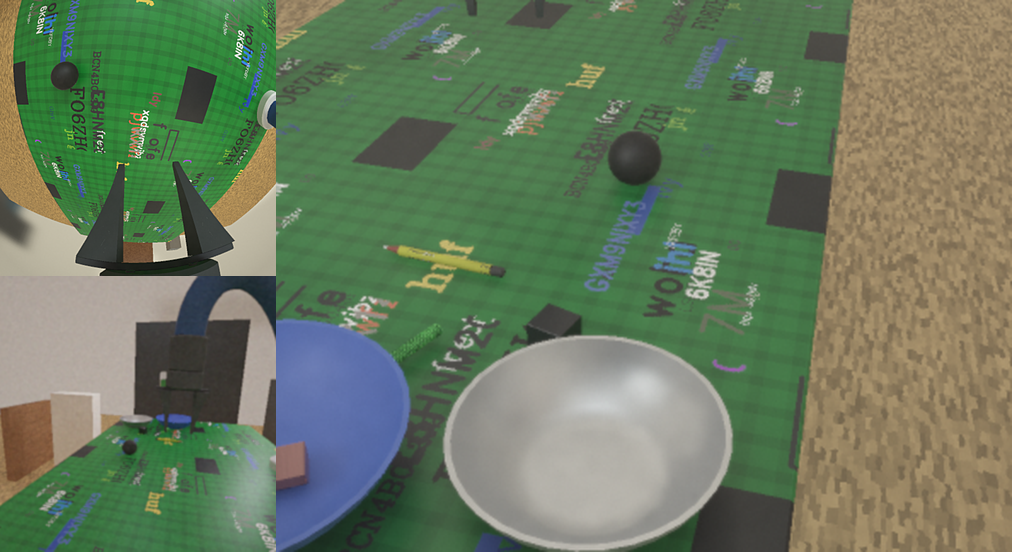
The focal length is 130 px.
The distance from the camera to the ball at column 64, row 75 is 13.6 cm.
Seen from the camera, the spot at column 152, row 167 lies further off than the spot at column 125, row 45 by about 11.9 cm.
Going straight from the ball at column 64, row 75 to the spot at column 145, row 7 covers 14.9 cm.
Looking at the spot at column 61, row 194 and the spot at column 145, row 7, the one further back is the spot at column 61, row 194.
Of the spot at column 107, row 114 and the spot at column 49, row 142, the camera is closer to the spot at column 107, row 114.
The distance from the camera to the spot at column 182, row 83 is 17.8 cm.
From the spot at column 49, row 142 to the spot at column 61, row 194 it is 21.8 cm.
